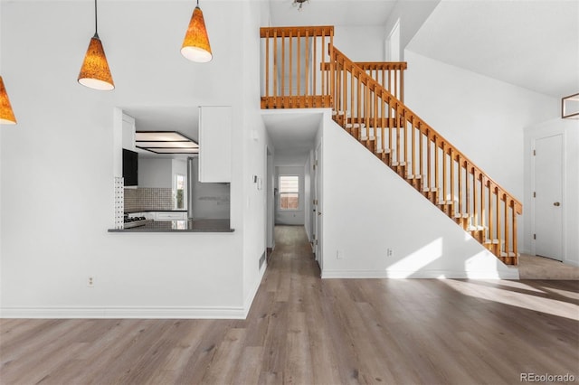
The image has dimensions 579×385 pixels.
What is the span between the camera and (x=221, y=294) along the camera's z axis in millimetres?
2734

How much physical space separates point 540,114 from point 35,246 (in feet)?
25.5

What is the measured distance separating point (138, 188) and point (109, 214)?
10.5 ft

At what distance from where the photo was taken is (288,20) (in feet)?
19.5

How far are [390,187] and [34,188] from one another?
14.0ft

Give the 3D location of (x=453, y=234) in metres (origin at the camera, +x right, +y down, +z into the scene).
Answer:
(2.41, 0.62, 3.98)

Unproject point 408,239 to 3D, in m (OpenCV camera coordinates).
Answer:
(1.76, 0.69, 4.01)

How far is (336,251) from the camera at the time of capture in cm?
405

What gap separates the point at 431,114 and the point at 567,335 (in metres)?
3.88

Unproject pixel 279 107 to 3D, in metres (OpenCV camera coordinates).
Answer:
(-0.16, -1.26, 4.04)

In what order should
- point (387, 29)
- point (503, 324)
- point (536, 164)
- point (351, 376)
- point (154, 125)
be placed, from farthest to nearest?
point (387, 29) > point (536, 164) > point (154, 125) > point (503, 324) > point (351, 376)

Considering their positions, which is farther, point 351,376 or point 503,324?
point 503,324

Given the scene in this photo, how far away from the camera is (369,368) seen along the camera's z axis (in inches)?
76.3

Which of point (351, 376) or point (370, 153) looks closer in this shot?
point (351, 376)

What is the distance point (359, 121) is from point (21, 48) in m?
4.02

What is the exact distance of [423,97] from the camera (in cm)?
514

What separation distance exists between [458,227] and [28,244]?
5239 mm

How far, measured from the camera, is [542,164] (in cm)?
475

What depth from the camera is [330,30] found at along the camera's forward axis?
4023 mm

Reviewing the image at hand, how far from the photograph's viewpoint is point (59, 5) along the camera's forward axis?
8.78 ft

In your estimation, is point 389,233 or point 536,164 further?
point 536,164

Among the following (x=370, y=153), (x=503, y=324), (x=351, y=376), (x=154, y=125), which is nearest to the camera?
(x=351, y=376)

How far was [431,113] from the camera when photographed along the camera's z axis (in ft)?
16.8
